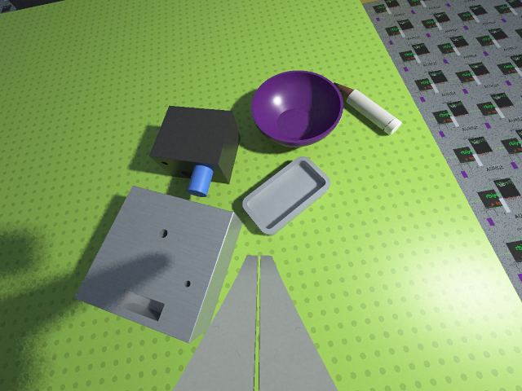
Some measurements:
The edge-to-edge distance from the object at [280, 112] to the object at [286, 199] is 0.4 inches.
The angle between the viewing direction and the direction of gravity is 21°.
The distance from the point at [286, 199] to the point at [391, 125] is 5.2 inches.
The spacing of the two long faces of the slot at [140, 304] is 0.5 inches.
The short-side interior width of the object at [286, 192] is 1.4 inches.
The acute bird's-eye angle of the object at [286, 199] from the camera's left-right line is 38°.
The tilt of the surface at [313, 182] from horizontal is 0°.
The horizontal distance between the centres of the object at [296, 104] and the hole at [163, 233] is 6.8 inches.
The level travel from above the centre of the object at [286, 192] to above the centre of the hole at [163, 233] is 4.3 inches.
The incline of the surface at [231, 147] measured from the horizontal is 90°.
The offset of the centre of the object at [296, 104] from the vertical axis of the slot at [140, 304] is 8.6 inches.
